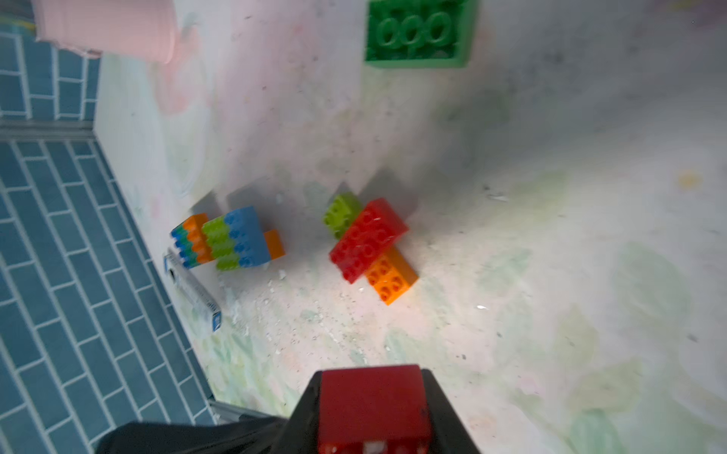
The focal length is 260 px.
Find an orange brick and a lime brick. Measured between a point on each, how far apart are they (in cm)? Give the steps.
Orange brick: pixel (393, 280), depth ≈ 21.0 cm
Lime brick: pixel (339, 211), depth ≈ 22.4 cm
Gap in the image plane ≈ 7.0 cm
Depth gap = 22.4 - 21.0 = 1.4 cm
Straight-line distance = sqrt(gap in the image plane^2 + depth gap^2) = sqrt(7.0^2 + 1.4^2) = 7.1 cm
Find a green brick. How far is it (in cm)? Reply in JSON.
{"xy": [419, 31], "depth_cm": 14.6}
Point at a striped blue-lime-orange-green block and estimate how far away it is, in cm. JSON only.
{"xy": [232, 239], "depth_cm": 30.0}
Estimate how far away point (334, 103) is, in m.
0.23
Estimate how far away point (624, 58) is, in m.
0.12
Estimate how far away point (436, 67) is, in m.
0.17
